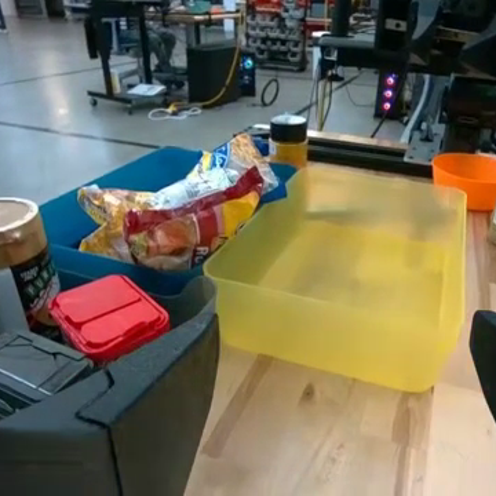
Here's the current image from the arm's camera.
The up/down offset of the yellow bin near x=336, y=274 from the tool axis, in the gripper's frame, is 0.116 metres down.
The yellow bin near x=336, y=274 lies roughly 0.336 metres from the fingertips.
